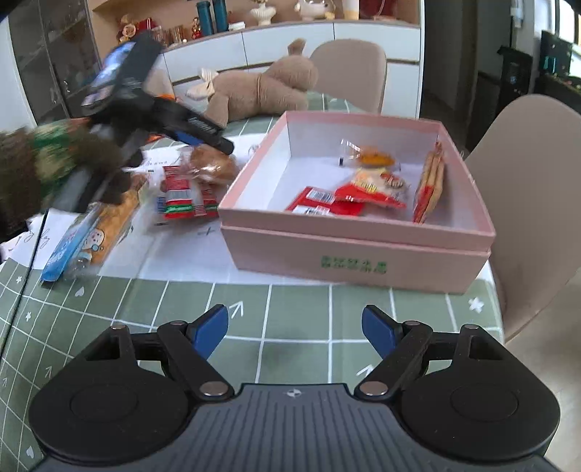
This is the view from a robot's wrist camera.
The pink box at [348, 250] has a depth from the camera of 0.18 metres.
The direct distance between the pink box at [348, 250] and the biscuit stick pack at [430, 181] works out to 0.11 metres.
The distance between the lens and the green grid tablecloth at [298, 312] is 0.20 metres.
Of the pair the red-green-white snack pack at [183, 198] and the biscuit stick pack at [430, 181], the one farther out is the red-green-white snack pack.
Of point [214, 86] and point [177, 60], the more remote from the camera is point [177, 60].
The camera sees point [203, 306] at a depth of 0.21 metres.
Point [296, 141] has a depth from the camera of 0.33 metres.
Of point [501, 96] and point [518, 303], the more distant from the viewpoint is point [501, 96].
